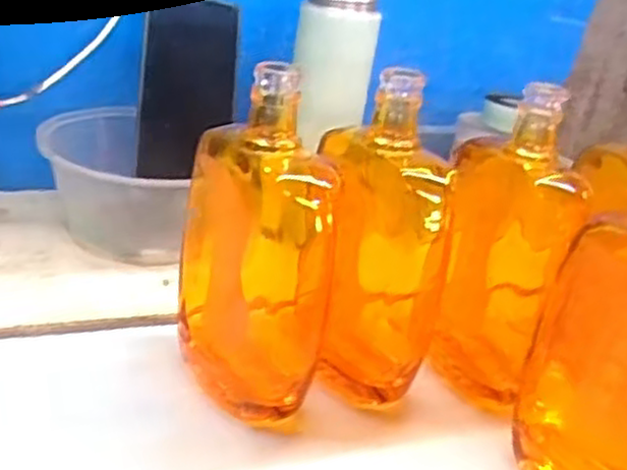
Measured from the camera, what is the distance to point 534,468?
0.423 meters

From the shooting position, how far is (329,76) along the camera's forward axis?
600 millimetres

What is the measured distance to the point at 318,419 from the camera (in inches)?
18.15

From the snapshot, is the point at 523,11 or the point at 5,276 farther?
the point at 523,11

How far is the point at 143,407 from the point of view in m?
0.447

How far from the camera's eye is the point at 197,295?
0.455m

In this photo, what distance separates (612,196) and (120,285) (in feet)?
1.116

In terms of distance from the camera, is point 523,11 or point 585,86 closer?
point 523,11

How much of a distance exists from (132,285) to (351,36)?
0.251 meters

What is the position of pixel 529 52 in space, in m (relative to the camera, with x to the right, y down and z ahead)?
(0.228, -0.192, 0.806)

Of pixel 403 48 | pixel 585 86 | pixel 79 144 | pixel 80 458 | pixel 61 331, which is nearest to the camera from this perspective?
pixel 80 458

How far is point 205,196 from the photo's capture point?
17.27 inches

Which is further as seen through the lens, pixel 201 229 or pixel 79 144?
pixel 79 144

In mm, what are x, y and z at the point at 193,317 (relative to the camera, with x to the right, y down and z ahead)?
(-72, 50, 458)

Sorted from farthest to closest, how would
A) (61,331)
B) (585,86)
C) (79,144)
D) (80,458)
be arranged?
(585,86) > (79,144) > (61,331) > (80,458)

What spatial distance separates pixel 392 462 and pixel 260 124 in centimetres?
21.4

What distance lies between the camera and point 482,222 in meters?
0.480

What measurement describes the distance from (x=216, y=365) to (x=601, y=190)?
0.279 metres

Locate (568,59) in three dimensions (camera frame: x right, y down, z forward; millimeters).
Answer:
(272, -188, 819)

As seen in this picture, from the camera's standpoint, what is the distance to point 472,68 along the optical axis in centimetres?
81.3

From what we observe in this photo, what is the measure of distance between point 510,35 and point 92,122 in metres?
0.444

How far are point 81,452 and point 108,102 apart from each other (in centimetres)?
29.3

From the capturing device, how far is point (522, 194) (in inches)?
18.05
